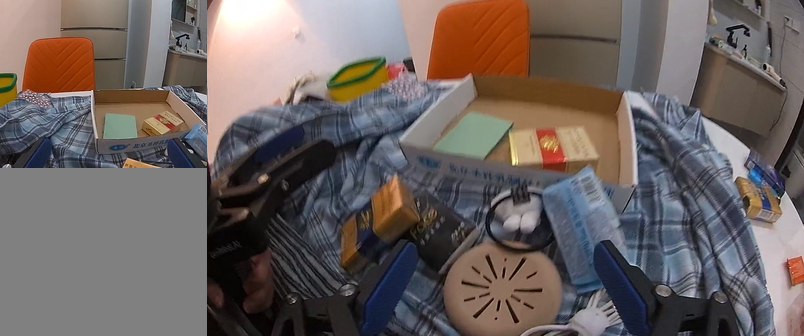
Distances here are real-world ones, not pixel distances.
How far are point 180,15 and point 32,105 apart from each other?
200.3 cm

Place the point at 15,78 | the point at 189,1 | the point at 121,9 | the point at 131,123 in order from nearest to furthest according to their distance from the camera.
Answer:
1. the point at 131,123
2. the point at 15,78
3. the point at 121,9
4. the point at 189,1

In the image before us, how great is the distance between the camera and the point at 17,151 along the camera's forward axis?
0.15 m

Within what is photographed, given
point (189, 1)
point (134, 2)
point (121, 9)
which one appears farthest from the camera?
point (189, 1)

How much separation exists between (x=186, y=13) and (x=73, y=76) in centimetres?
192.9

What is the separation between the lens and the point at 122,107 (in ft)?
1.20

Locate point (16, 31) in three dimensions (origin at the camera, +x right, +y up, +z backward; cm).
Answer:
(-95.3, 60.1, -124.5)

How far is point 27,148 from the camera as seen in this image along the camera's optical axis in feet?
0.58

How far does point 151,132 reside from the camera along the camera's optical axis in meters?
0.26

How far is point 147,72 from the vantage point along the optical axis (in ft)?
4.29

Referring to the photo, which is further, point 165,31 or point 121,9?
point 165,31

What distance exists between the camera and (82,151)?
0.744 feet

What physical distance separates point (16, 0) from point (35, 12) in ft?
1.04

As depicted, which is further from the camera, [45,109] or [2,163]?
[45,109]

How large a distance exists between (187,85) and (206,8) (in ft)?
4.39

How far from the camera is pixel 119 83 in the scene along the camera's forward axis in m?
1.19

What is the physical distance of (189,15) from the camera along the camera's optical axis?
1.59 metres

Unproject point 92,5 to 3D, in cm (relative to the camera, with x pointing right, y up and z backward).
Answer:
(-8.5, 58.1, -91.5)

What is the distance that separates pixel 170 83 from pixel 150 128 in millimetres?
1346

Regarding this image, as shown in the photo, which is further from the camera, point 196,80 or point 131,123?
point 196,80

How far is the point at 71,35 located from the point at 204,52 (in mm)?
1740

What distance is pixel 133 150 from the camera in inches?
8.69

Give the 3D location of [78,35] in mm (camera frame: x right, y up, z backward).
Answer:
(-188, 362, -971)
